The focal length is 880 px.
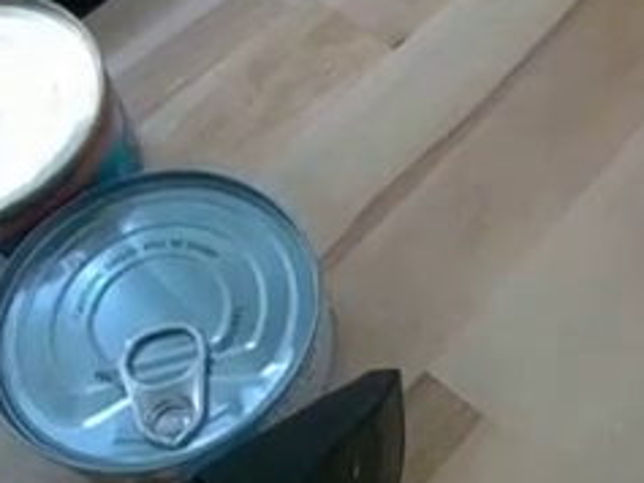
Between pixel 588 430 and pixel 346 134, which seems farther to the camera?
pixel 346 134

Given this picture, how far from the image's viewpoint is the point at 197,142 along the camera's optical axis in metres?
0.31

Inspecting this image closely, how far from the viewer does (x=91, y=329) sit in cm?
24.6

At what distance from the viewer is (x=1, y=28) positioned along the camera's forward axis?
11.47 inches

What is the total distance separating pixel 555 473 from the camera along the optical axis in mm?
235

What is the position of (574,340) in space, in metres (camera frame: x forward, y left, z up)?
(0.253, -0.075, -0.030)

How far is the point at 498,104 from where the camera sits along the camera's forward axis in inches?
11.79

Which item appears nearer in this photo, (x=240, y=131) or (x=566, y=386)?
(x=566, y=386)

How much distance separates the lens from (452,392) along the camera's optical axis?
0.25 meters

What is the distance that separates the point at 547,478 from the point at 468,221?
86 mm

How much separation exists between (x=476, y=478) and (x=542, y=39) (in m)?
0.16

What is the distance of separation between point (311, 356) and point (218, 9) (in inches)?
6.29

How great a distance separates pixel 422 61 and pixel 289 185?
0.219ft

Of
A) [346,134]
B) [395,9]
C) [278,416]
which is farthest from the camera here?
[395,9]

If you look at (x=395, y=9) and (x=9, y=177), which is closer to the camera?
(x=9, y=177)

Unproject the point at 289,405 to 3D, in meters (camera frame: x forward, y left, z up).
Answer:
(0.239, 0.007, -0.043)

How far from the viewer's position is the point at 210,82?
0.32 m

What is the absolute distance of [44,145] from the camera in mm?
265

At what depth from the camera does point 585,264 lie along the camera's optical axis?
0.26 m

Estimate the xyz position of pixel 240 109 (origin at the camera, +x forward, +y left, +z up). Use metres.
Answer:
(0.315, 0.025, 0.045)

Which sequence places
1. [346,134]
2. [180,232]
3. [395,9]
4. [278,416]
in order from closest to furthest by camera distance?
[278,416] < [180,232] < [346,134] < [395,9]

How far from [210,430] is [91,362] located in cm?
3.8

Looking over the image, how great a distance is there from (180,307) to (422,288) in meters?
0.07
